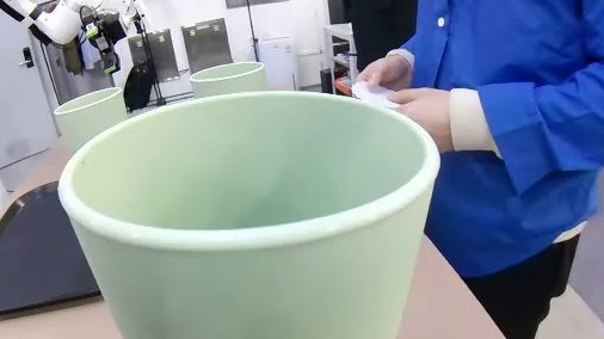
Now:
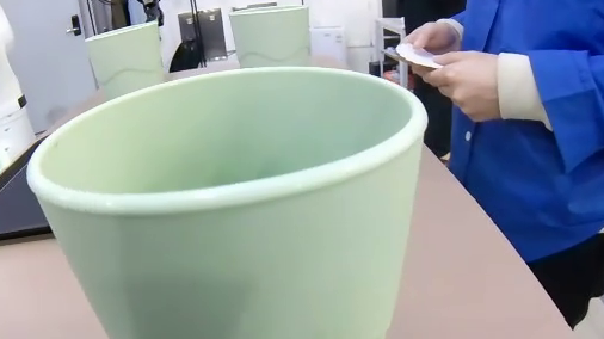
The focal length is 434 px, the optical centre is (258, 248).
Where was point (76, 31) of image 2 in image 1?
[29, 63]
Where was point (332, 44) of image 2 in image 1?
[282, 55]
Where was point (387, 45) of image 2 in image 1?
[336, 52]
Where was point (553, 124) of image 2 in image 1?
[503, 154]
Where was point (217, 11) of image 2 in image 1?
[166, 31]
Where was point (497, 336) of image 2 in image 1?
out of view
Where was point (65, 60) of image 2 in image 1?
[19, 93]
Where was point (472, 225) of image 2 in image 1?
[432, 265]
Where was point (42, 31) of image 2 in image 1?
out of view
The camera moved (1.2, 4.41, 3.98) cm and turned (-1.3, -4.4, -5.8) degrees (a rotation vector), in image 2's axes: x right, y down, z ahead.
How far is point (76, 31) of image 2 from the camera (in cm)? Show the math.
In image 1: (29, 63)
Lens distortion: too large to triangulate
Depth by eye ≈ 359.0 cm
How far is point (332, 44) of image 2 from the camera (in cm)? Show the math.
In image 1: (282, 55)
Lens distortion: too large to triangulate
Depth by eye ≈ 386.5 cm
